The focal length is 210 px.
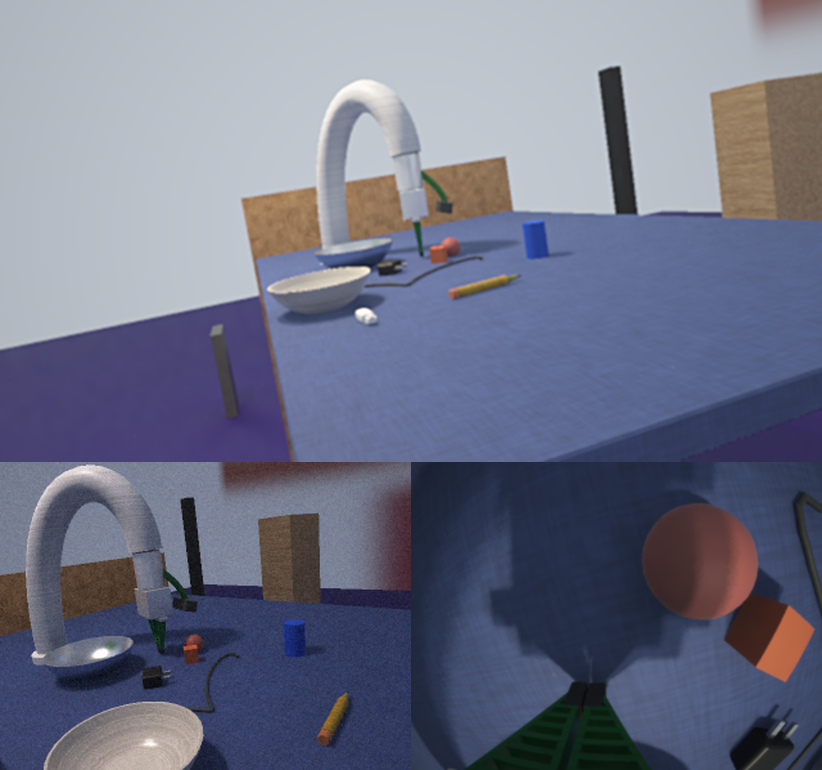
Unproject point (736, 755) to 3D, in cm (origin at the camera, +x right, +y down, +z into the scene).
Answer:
(8.5, 10.0, 10.5)

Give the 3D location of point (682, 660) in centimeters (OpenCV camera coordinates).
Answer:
(3.2, 2.1, 9.5)

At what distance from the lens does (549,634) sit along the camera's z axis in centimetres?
9.4

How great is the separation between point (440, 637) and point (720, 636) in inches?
6.49

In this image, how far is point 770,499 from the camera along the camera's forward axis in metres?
0.07

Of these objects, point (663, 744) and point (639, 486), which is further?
point (663, 744)

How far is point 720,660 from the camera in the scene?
94 millimetres

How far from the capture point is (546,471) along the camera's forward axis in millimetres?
75

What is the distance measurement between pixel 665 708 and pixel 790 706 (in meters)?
0.10

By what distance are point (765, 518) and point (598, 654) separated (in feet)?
0.36

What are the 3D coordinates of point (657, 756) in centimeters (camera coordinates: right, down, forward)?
(2.7, 9.5, 11.4)

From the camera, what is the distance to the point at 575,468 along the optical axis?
75mm

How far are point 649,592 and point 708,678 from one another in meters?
0.06

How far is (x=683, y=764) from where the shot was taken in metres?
0.12

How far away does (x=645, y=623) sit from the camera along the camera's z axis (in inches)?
3.58

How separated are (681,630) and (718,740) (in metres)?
0.09

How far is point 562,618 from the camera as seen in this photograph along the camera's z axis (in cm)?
9.2

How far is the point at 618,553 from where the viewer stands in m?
0.08

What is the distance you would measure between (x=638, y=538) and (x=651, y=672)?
6.3cm

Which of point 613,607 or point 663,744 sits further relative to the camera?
point 663,744
